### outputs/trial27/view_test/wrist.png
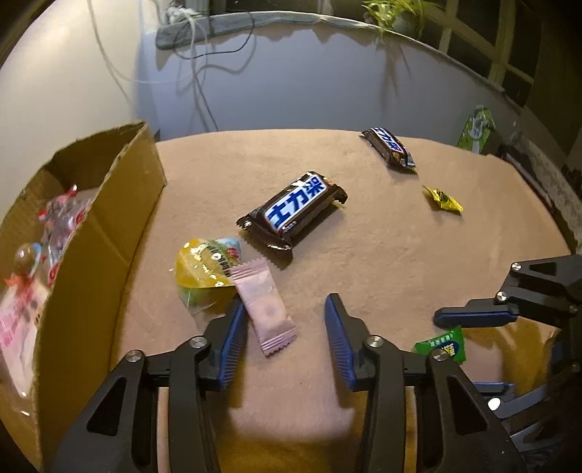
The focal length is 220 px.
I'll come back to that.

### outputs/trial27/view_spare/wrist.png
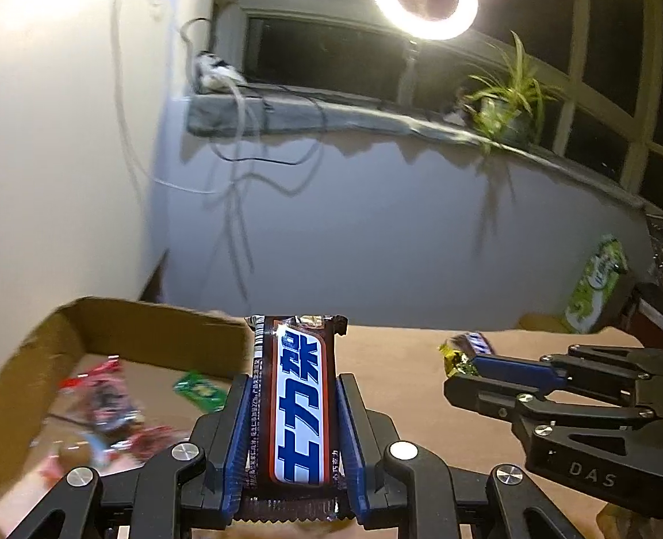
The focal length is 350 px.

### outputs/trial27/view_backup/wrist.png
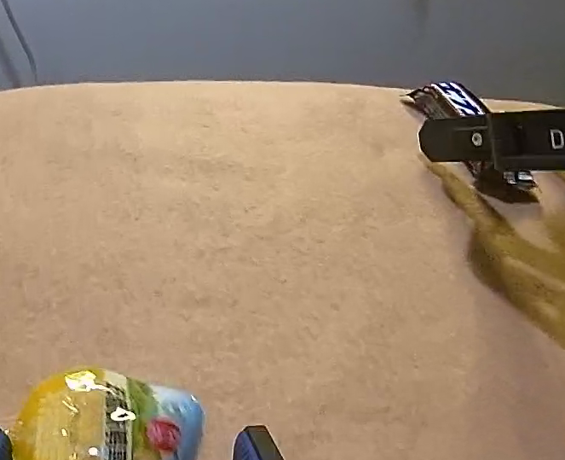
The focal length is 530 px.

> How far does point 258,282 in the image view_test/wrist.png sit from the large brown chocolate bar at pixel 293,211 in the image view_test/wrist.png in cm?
5.3 cm
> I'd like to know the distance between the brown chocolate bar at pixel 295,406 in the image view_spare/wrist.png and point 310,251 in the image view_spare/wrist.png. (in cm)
66.5 cm
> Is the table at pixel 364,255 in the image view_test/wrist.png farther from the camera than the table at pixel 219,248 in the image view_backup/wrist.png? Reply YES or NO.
NO
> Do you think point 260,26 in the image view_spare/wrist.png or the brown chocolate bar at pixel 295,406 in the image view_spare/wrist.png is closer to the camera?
the brown chocolate bar at pixel 295,406 in the image view_spare/wrist.png
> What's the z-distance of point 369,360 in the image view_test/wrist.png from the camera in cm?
7.1 cm
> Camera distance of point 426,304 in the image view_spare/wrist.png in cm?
86.5 cm
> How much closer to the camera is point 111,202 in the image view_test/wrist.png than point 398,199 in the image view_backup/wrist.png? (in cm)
11.1 cm
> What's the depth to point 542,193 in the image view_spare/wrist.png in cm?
75.4 cm
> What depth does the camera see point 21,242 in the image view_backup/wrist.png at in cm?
15.8 cm
